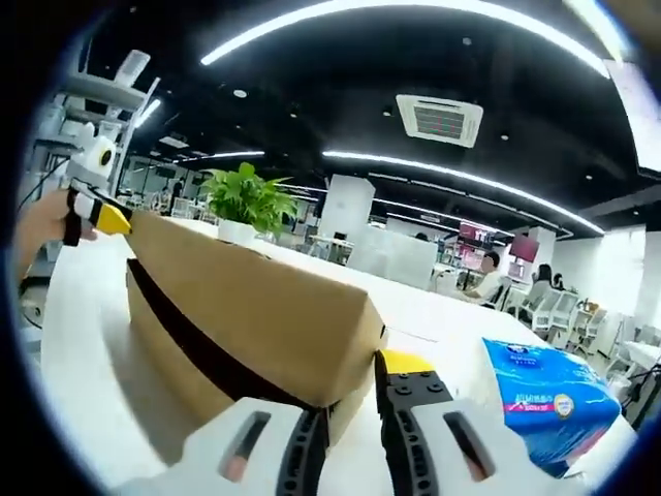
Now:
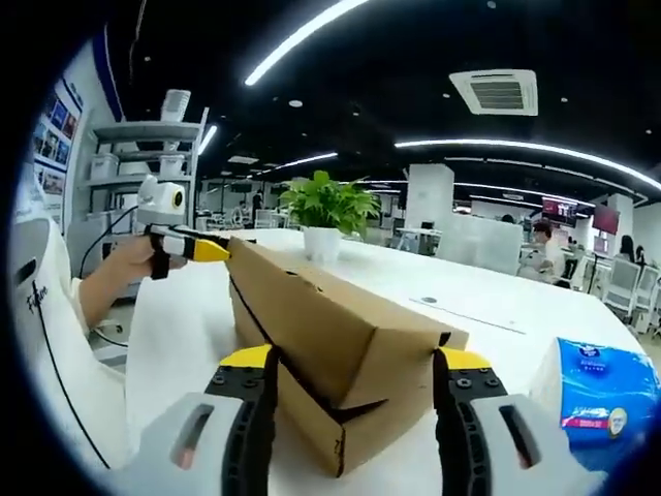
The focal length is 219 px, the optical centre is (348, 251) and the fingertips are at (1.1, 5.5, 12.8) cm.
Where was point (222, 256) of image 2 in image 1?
[123, 229]
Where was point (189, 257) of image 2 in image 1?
[94, 224]
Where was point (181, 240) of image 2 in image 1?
[91, 200]
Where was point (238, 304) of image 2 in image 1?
[135, 295]
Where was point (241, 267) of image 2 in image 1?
[152, 242]
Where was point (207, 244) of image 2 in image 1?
[111, 211]
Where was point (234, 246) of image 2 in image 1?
[141, 217]
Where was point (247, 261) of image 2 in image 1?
[161, 236]
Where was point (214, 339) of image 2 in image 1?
[108, 340]
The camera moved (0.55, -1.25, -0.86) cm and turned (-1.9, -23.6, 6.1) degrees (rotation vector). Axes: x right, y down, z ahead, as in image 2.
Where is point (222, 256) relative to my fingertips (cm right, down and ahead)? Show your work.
Same point in image 1: (123, 229)
Lens distortion: too large to triangulate
Depth by eye ~ 23.2 cm
Right of the camera ~ -15.2 cm
Down from the camera ~ 0.6 cm
Offset = (right, down, depth) - fingertips = (-15.2, 0.6, 23.2) - (1.1, 5.5, 12.8) = (-16.3, -4.9, 10.4) cm
Between the fingers? no
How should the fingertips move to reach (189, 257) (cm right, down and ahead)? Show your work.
Same point in image 1: (94, 224)
Lens distortion: too large to triangulate
Depth by eye ~ 21.9 cm
Right of the camera ~ -19.8 cm
Down from the camera ~ 0.8 cm
Offset = (right, down, depth) - fingertips = (-19.8, 0.8, 21.9) - (1.1, 5.5, 12.8) = (-20.9, -4.7, 9.1) cm
Between the fingers? no
